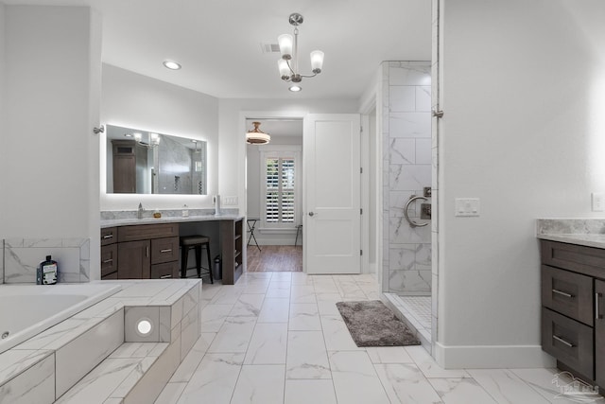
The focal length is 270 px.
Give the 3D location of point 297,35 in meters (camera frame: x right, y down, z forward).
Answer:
(-0.05, -1.49, 2.40)

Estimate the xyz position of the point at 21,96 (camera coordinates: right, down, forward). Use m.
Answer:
(-2.12, -0.79, 2.03)

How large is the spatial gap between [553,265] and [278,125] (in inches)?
187

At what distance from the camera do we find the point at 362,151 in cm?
393

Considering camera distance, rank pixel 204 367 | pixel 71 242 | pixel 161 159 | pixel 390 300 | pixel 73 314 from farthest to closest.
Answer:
pixel 161 159, pixel 390 300, pixel 71 242, pixel 204 367, pixel 73 314

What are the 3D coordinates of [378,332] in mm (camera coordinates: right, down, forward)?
(618, 1060, 2184)

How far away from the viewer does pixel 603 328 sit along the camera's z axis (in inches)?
53.9

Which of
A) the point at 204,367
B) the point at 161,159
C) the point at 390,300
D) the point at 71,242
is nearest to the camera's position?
the point at 204,367

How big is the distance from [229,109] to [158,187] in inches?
59.5

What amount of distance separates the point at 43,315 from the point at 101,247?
75 centimetres

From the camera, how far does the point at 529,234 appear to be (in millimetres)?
1739

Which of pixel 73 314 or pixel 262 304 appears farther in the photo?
pixel 262 304

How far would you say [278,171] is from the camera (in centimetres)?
648

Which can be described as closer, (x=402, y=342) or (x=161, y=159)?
(x=402, y=342)

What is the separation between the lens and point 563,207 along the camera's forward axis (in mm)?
1738

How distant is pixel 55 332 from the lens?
4.20 feet

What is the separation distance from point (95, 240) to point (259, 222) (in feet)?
14.4

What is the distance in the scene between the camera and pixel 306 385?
1.56 metres

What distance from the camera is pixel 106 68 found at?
3004mm

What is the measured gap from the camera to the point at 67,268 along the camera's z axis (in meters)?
2.06

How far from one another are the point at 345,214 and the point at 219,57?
99.0 inches

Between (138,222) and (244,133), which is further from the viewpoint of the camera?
(244,133)

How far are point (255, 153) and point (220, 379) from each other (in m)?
5.40
